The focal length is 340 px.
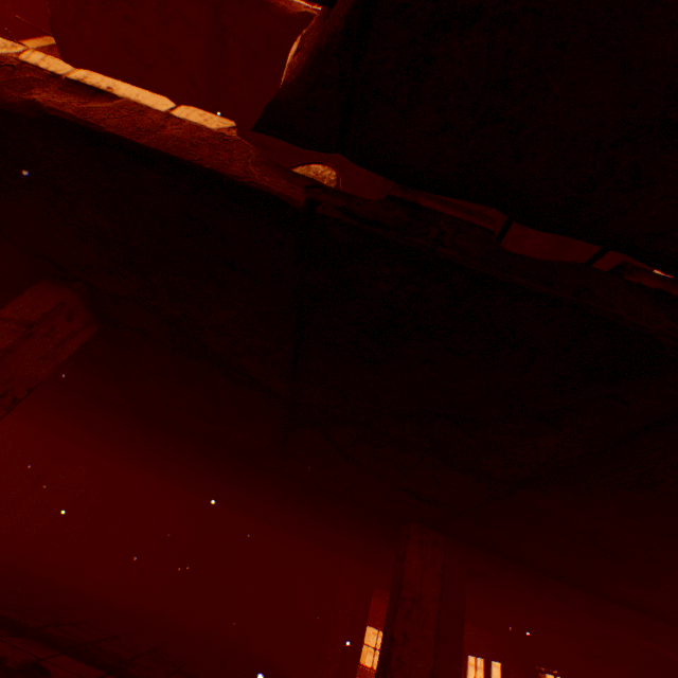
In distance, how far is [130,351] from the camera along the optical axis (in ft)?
13.4

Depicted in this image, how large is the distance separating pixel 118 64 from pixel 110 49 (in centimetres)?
16

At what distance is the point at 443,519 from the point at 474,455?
7.19ft

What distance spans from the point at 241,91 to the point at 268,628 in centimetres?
1062

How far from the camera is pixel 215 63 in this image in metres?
4.28

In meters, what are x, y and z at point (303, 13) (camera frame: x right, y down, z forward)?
(-0.39, -3.54, 3.69)

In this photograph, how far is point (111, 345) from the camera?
4.14 m

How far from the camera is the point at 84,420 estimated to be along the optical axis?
23.3ft

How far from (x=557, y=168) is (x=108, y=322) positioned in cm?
408

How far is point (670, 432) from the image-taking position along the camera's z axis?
7.45ft

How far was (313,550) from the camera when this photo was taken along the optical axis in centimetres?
907

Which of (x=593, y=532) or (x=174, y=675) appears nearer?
(x=593, y=532)

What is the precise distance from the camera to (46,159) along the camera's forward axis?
70.4 inches

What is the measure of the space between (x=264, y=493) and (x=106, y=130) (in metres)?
6.74

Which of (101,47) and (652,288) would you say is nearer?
(652,288)

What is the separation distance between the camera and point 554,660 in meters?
7.79

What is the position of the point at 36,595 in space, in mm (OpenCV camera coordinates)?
(-4938, 4195, 5535)

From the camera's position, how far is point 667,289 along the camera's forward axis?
1540 mm

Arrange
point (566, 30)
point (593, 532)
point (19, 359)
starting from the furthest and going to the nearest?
point (593, 532)
point (19, 359)
point (566, 30)

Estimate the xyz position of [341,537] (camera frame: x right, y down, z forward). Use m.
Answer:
(0.06, 4.49, 7.66)

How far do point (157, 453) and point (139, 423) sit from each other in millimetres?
1654

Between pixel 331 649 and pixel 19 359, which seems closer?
pixel 19 359

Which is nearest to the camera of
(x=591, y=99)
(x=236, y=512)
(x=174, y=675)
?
(x=591, y=99)
